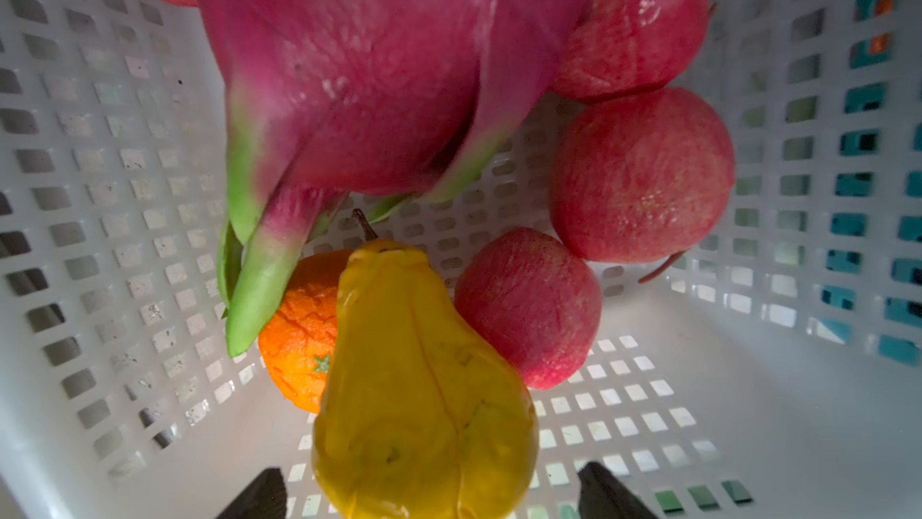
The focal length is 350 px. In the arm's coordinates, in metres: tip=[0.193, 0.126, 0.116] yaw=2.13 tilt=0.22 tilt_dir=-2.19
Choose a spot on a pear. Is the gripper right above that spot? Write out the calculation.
Pear: at (421, 415)
Where the gripper would land: (423, 483)
Error right in the picture ≈ 0.001 m
Error up in the picture ≈ 0.020 m
Picture right, in the arm's axes = (cos(yaw), sin(yaw)) = (cos(2.13), sin(2.13)) = (-0.531, 0.848)
Picture up, in the arm's axes = (-sin(yaw), cos(yaw)) = (-0.848, -0.531)
Move = error right × picture right + error up × picture up = 0.001 × (-0.531, 0.848) + 0.020 × (-0.848, -0.531) = (-0.017, -0.010) m
New position = tip + move = (0.193, 0.126) + (-0.017, -0.010) = (0.176, 0.116) m
Distance to move = √((-0.017)² + (-0.010)²) = 0.01972 m
Lined up (within 0.02 m)? 0.01972 < 0.02, so yes
